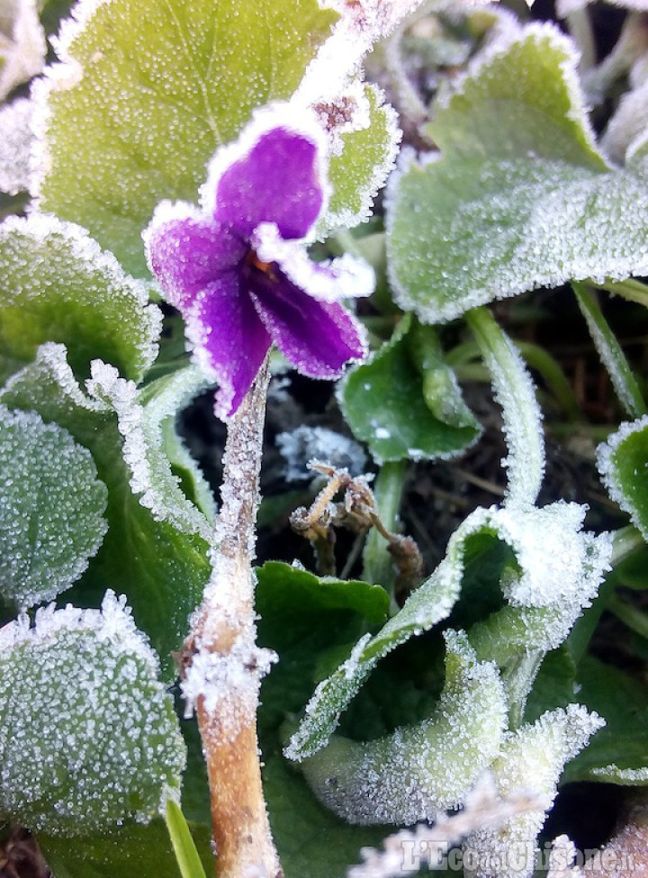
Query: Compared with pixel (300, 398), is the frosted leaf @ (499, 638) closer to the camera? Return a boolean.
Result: true
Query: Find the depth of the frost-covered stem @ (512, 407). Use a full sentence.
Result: The camera depth at the frost-covered stem @ (512, 407) is 11.2 centimetres.
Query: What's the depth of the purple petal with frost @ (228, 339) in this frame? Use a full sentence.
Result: From the look of it, the purple petal with frost @ (228, 339) is 8.5 centimetres from the camera.
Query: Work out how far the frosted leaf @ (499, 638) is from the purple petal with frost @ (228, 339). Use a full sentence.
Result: A straight line from the frosted leaf @ (499, 638) to the purple petal with frost @ (228, 339) would be 3.2 centimetres long.
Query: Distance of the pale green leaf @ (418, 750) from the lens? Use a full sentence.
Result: In camera coordinates, the pale green leaf @ (418, 750) has a depth of 9.8 centimetres.
